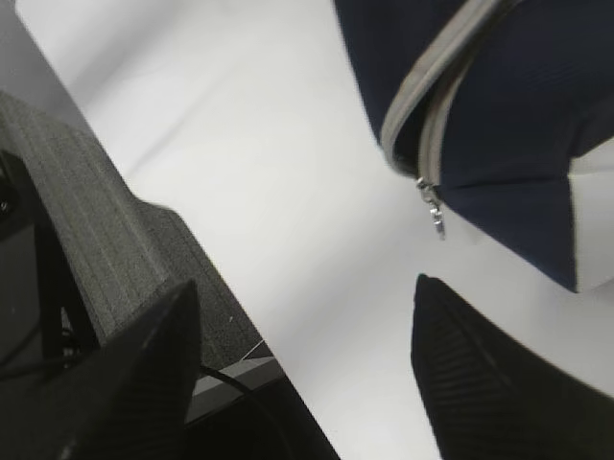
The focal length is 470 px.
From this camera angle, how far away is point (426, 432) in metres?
0.28

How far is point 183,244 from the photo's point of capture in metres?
1.42

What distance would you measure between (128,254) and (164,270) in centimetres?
17.0

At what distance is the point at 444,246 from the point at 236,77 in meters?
0.25

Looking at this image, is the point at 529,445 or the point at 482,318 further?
the point at 482,318

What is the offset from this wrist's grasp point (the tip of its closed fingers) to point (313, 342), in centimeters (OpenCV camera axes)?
(0.4, 6.5, 20.6)

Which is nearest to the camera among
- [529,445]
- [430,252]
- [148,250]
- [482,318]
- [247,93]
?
[529,445]

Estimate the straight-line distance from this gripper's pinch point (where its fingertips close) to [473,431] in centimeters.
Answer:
5.0

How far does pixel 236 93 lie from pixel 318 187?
0.13m

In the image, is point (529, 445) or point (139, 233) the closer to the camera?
point (529, 445)

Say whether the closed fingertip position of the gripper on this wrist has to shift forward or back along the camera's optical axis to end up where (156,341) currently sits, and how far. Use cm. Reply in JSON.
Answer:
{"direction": "back", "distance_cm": 3.2}

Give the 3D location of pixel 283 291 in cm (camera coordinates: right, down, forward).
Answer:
(-1.9, 5.9, 34.8)

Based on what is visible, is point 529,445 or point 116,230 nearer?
point 529,445

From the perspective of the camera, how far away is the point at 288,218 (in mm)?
366

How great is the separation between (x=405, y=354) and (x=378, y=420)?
1.71 inches

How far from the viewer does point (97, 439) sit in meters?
0.06

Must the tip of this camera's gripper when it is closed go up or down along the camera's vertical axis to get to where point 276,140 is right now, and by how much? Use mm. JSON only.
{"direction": "up", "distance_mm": 85}

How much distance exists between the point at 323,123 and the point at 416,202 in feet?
0.34

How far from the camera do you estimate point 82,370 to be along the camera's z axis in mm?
80

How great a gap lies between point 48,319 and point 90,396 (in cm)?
38.1

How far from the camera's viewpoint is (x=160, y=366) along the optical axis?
0.09 meters

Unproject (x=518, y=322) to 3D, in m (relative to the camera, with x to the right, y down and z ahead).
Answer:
(0.122, 0.064, 0.276)

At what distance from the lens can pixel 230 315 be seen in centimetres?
127.6

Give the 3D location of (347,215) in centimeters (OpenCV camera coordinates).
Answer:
(2.8, 0.2, 34.4)

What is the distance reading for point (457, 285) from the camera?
11.72 inches

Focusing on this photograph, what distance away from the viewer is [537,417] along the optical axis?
64mm

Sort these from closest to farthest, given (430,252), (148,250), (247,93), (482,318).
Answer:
(482,318) → (430,252) → (247,93) → (148,250)
